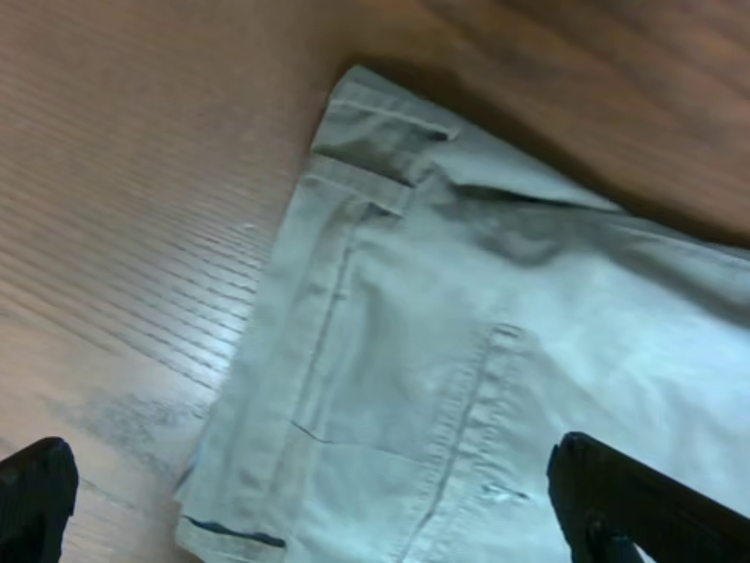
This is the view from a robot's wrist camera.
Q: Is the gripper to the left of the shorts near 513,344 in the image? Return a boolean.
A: true
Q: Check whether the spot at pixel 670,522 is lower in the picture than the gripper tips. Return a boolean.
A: true
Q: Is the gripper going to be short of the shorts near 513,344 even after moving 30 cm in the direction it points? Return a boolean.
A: false
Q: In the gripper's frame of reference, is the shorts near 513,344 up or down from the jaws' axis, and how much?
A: 5.0 cm down
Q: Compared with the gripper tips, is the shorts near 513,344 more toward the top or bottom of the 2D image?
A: top
